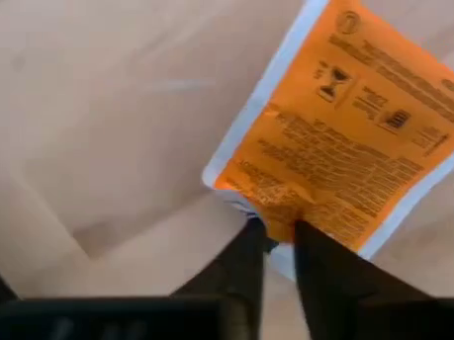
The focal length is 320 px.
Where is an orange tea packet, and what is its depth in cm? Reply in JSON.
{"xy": [362, 120], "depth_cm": 9.3}
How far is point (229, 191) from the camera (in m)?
0.107
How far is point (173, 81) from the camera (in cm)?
10.4
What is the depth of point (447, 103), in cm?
9.1
